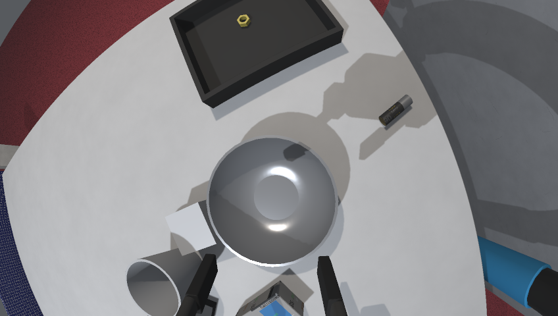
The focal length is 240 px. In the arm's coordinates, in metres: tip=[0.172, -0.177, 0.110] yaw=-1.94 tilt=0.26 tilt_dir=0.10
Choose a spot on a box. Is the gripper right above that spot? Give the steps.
Box: at (274, 303)
Spot straight below the gripper: (286, 223)
Gap right in the picture: about -0.012 m
Gap up in the picture: about -0.097 m
Picture right, in the arm's axes = (cos(yaw), sin(yaw)) = (cos(-1.94), sin(-1.94)) = (-0.361, -0.933)
Picture up, in the arm's axes = (-sin(yaw), cos(yaw)) = (0.933, -0.361)
Move = gap right * picture right + gap up * picture up = -0.012 * (-0.361, -0.933) + (-0.097) * (0.933, -0.361) = (-0.086, 0.046) m
Target = tip + move = (0.172, -0.177) + (-0.086, 0.046) = (0.086, -0.131) m
Distance to move = sqrt((-0.086)^2 + 0.046^2) = 0.098 m
Lined up (within 0.02 m)? 0.098 >= 0.02, so no
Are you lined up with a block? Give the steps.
Block: at (192, 228)
Spot straight below the gripper: (286, 223)
Gap right in the picture: about -0.103 m
Gap up in the picture: about -0.002 m
Picture right, in the arm's axes = (cos(yaw), sin(yaw)) = (cos(-1.94), sin(-1.94)) = (-0.361, -0.933)
Picture up, in the arm's axes = (-sin(yaw), cos(yaw)) = (0.933, -0.361)
Move = gap right * picture right + gap up * picture up = -0.103 * (-0.361, -0.933) + (-0.002) * (0.933, -0.361) = (0.035, 0.097) m
Target = tip + move = (0.172, -0.177) + (0.035, 0.097) = (0.207, -0.080) m
Distance to move = sqrt(0.035^2 + 0.097^2) = 0.103 m
Lined up (within 0.02 m)? 0.103 >= 0.02, so no
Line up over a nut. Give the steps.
Nut: at (243, 18)
Spot straight below the gripper: (286, 223)
Gap right in the picture: about -0.060 m
Gap up in the picture: about 0.283 m
Picture right, in the arm's axes = (cos(yaw), sin(yaw)) = (cos(-1.94), sin(-1.94)) = (-0.361, -0.933)
Picture up, in the arm's axes = (-sin(yaw), cos(yaw)) = (0.933, -0.361)
Move = gap right * picture right + gap up * picture up = -0.060 * (-0.361, -0.933) + 0.283 * (0.933, -0.361) = (0.286, -0.046) m
Target = tip + move = (0.172, -0.177) + (0.286, -0.046) = (0.458, -0.223) m
Distance to move = sqrt(0.286^2 + (-0.046)^2) = 0.290 m
Lined up to begin with (within 0.02 m)? 0.290 >= 0.02, so no
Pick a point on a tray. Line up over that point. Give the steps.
Tray: at (249, 45)
Spot straight below the gripper: (286, 223)
Gap right in the picture: about -0.050 m
Gap up in the picture: about 0.236 m
Picture right, in the arm's axes = (cos(yaw), sin(yaw)) = (cos(-1.94), sin(-1.94)) = (-0.361, -0.933)
Picture up, in the arm's axes = (-sin(yaw), cos(yaw)) = (0.933, -0.361)
Move = gap right * picture right + gap up * picture up = -0.050 * (-0.361, -0.933) + 0.236 * (0.933, -0.361) = (0.238, -0.039) m
Target = tip + move = (0.172, -0.177) + (0.238, -0.039) = (0.410, -0.216) m
Distance to move = sqrt(0.238^2 + (-0.039)^2) = 0.241 m
Lined up to begin with (within 0.02 m)? 0.241 >= 0.02, so no
